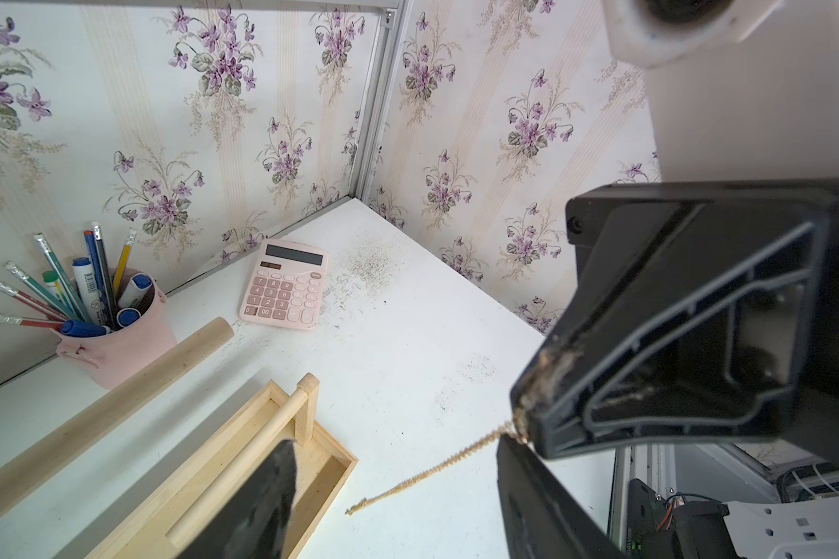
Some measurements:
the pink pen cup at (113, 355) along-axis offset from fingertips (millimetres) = 208
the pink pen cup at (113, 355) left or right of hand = left
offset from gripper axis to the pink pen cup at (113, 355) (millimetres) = left by 314 / down by 144
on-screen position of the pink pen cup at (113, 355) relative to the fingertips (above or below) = above
